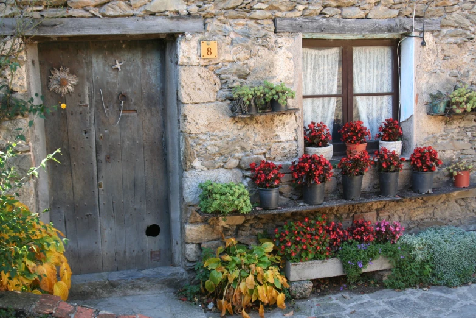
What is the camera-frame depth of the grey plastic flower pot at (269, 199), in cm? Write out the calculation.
Opposite edges: (268, 188), (268, 209)
Real size across the view ~ 19.3 cm
Size in pixels = 209 - 188 = 21 px
Focal length ~ 470 px
Distance = focal length * real size / size in pixels = 470 * 19.3 / 21 = 432.0 cm
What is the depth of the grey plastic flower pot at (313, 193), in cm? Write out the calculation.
Opposite edges: (313, 183), (313, 205)
Real size across the view ~ 20.4 cm
Size in pixels = 205 - 183 = 22 px
Distance = focal length * real size / size in pixels = 470 * 20.4 / 22 = 435.8 cm
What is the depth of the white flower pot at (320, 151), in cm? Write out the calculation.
Opposite edges: (304, 152), (333, 152)
Real size across the view ~ 28.3 cm
Size in pixels = 333 - 304 = 29 px
Distance = focal length * real size / size in pixels = 470 * 28.3 / 29 = 458.7 cm
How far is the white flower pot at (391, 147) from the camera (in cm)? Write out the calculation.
Opposite edges: (378, 147), (402, 147)
Real size across the view ~ 24.3 cm
Size in pixels = 402 - 378 = 24 px
Distance = focal length * real size / size in pixels = 470 * 24.3 / 24 = 475.9 cm
